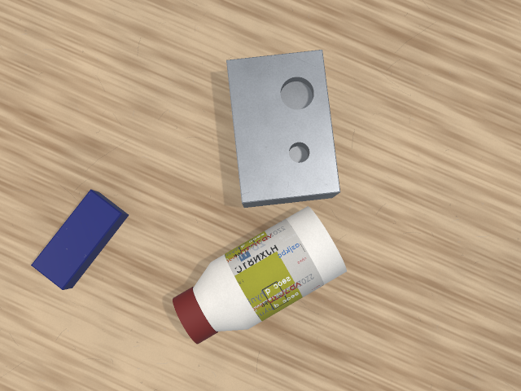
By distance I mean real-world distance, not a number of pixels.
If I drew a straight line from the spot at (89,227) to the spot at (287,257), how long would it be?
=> Approx. 121mm
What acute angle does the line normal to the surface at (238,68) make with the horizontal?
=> Approx. 90°
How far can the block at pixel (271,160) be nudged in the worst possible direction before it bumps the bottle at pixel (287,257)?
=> Approx. 5mm
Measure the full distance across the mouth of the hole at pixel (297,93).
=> Approx. 19mm
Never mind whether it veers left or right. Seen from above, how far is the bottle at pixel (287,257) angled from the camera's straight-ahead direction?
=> Approx. 63°
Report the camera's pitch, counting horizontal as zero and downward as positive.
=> Approx. 84°
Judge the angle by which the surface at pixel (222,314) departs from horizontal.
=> Approx. 33°
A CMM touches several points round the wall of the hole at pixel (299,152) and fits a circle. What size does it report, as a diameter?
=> Approx. 12mm
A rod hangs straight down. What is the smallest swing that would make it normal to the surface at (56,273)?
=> Approx. 0°
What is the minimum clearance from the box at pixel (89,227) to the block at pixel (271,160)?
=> Approx. 72mm
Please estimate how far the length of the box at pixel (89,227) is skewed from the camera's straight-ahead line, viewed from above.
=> Approx. 40°
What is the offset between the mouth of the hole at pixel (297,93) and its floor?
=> Approx. 9mm
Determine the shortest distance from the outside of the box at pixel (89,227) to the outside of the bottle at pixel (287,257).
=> Approx. 55mm
